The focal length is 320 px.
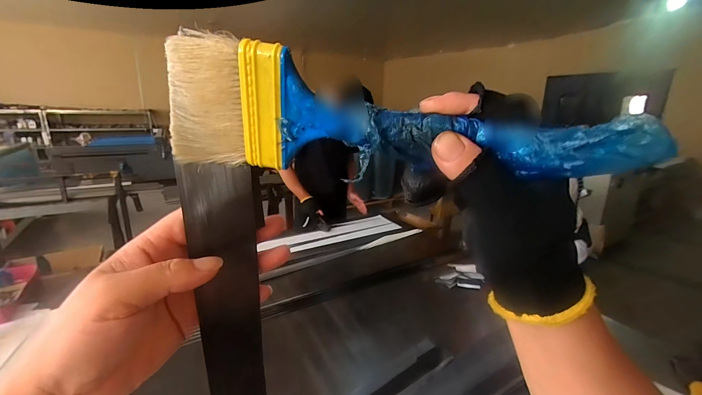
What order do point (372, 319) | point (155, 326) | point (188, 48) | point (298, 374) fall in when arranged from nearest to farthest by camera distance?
point (188, 48) → point (155, 326) → point (298, 374) → point (372, 319)

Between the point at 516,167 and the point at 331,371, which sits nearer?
the point at 516,167

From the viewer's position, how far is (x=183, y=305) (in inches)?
9.10

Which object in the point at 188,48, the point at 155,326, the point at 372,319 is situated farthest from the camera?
the point at 372,319

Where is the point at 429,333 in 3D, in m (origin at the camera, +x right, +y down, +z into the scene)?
(0.226, 0.392, 0.931)

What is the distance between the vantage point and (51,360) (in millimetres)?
163

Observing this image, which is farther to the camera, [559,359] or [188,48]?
[559,359]

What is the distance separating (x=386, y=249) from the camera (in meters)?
1.382

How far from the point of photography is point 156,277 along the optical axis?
182 millimetres

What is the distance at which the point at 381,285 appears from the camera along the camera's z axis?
1.218 metres

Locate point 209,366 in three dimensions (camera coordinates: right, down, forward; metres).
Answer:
(-0.100, 0.120, 0.231)

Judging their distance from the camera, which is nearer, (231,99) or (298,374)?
(231,99)

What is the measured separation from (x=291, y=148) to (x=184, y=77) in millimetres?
75

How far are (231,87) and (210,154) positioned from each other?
49 millimetres

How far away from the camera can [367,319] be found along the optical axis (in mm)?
1011

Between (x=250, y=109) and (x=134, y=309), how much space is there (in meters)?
0.128

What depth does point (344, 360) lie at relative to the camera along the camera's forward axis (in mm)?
838

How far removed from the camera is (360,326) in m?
0.984

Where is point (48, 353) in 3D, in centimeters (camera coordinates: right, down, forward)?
(-15.3, 7.9, 16.4)

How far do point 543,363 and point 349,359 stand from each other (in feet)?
2.302

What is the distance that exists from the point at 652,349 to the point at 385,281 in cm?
78.8

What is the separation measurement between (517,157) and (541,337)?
137 mm

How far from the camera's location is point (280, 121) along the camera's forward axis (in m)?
0.195
